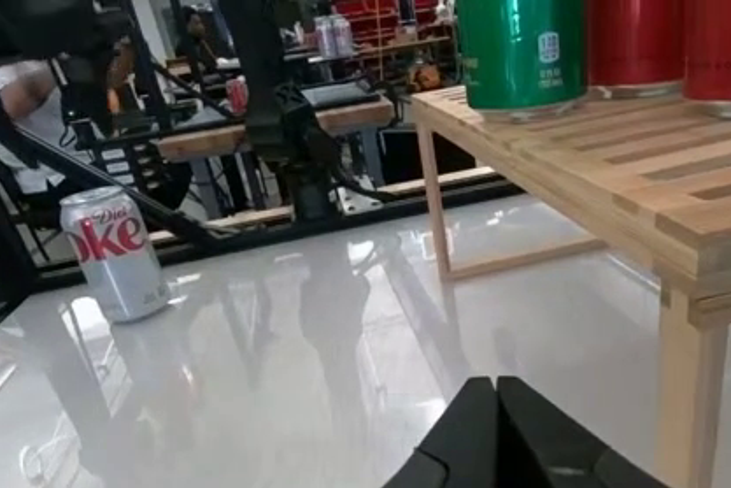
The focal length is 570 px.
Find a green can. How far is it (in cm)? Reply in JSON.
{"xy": [523, 44], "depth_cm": 27.5}
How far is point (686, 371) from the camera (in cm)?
16.1
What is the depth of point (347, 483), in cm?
32.5
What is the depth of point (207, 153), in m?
2.078
